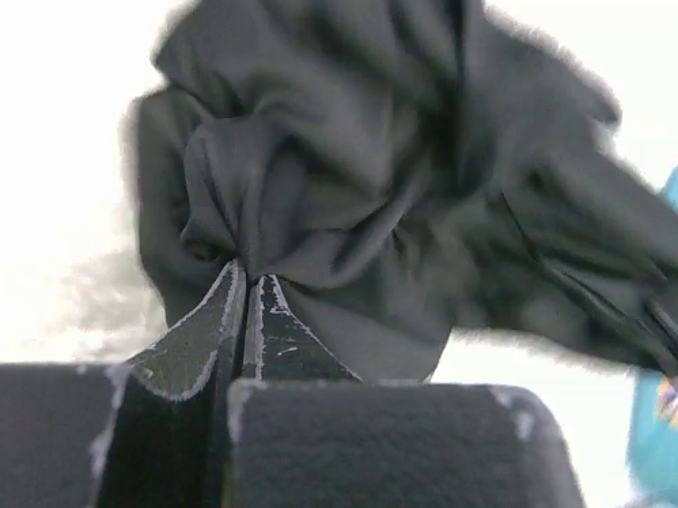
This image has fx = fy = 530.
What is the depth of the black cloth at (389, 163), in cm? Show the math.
Real span ≈ 20.8 cm
Edge pixels: (137, 171), (606, 157)
Span in the image = √((606 - 137)² + (171 - 157)²) = 469 px
Distance from the camera = focal length · real span / span in the image = 530 · 20.8 / 469 = 23.5 cm
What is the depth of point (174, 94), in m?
0.233
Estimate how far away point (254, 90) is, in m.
0.232
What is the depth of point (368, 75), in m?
0.246
